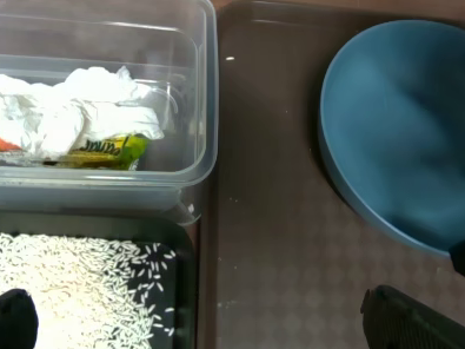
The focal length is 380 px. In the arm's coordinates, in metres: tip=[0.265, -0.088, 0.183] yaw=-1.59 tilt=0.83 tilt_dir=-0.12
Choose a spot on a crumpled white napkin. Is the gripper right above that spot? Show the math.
Crumpled white napkin: at (78, 106)
Spot straight below the gripper: (163, 316)
Offset right in the picture ~ -0.068 m
Offset up in the picture ~ 0.136 m
Picture right, in the arm's axes = (cos(yaw), sin(yaw)) = (cos(-1.59), sin(-1.59)) = (-0.019, -1.000)
Picture up, in the arm's axes = (-sin(yaw), cos(yaw)) = (1.000, -0.019)
Move = offset right * picture right + offset up * picture up = -0.068 * (-0.019, -1.000) + 0.136 * (1.000, -0.019) = (0.137, 0.065) m
New position = tip + move = (0.265, -0.088) + (0.137, 0.065) = (0.402, -0.023) m
Distance to move = sqrt(0.137**2 + 0.065**2) = 0.152 m
Lined up (within 0.02 m)? 0.152 >= 0.02, so no
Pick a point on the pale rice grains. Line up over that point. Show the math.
Pale rice grains: at (54, 296)
Spot straight below the gripper: (163, 316)
Offset right in the picture ~ -0.077 m
Offset up in the picture ~ 0.012 m
Picture right, in the arm's axes = (cos(yaw), sin(yaw)) = (cos(-1.59), sin(-1.59)) = (-0.019, -1.000)
Picture up, in the arm's axes = (-sin(yaw), cos(yaw)) = (1.000, -0.019)
Move = offset right * picture right + offset up * picture up = -0.077 * (-0.019, -1.000) + 0.012 * (1.000, -0.019) = (0.013, 0.077) m
New position = tip + move = (0.265, -0.088) + (0.013, 0.077) = (0.278, -0.011) m
Distance to move = sqrt(0.013**2 + 0.077**2) = 0.078 m
Lined up before moving (within 0.02 m)? 0.078 >= 0.02, so no
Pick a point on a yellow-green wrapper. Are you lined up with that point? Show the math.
Yellow-green wrapper: at (106, 150)
Spot straight below the gripper: (163, 316)
Offset right in the picture ~ -0.047 m
Offset up in the picture ~ 0.110 m
Picture right, in the arm's axes = (cos(yaw), sin(yaw)) = (cos(-1.59), sin(-1.59)) = (-0.019, -1.000)
Picture up, in the arm's axes = (-sin(yaw), cos(yaw)) = (1.000, -0.019)
Move = offset right * picture right + offset up * picture up = -0.047 * (-0.019, -1.000) + 0.110 * (1.000, -0.019) = (0.111, 0.045) m
New position = tip + move = (0.265, -0.088) + (0.111, 0.045) = (0.376, -0.043) m
Distance to move = sqrt(0.111**2 + 0.045**2) = 0.120 m
Lined up (within 0.02 m)? 0.120 >= 0.02, so no
